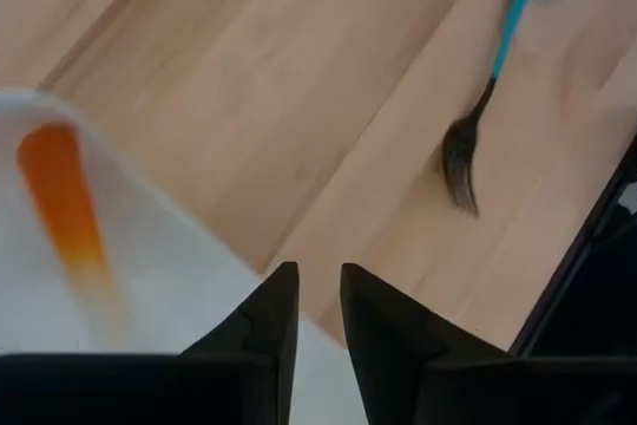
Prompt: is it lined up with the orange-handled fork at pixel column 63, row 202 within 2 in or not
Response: nope

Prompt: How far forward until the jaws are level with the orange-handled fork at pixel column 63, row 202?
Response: 6.7 cm

